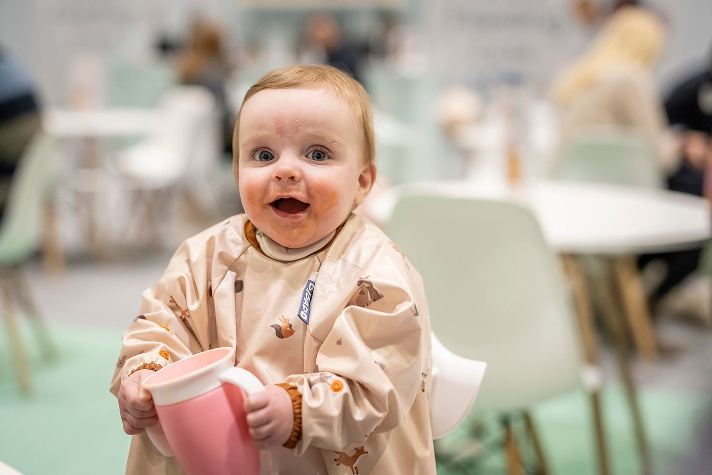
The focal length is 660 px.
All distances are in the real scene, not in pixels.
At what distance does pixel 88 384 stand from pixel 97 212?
289 cm

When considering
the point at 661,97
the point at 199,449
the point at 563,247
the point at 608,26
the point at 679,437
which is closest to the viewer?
the point at 199,449

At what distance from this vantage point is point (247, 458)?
0.55 m

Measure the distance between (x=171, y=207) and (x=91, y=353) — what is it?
8.43ft

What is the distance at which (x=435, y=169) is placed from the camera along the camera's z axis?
16.5ft

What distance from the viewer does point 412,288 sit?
629 millimetres

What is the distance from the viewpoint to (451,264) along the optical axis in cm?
116

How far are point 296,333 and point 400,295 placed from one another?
108mm

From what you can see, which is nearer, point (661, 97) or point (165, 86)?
point (661, 97)

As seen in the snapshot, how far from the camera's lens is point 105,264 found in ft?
12.3

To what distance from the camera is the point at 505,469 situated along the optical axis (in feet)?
5.65

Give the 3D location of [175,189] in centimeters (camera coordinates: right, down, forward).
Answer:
(-119, -32, 431)

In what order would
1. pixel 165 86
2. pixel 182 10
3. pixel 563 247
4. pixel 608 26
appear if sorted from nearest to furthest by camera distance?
1. pixel 563 247
2. pixel 608 26
3. pixel 165 86
4. pixel 182 10

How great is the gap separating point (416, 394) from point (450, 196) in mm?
581

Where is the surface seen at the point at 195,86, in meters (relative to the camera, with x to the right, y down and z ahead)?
(-1.09, -1.02, 4.46)

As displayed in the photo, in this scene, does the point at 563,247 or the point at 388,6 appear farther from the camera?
the point at 388,6

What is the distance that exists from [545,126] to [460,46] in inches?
39.2

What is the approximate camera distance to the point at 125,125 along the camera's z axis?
403cm

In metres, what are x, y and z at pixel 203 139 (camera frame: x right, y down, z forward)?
(-0.95, -0.61, 4.09)

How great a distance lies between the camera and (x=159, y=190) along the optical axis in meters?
4.20

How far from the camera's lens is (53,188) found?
132 inches

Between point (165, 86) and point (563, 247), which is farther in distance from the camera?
point (165, 86)

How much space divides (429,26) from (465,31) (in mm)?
290
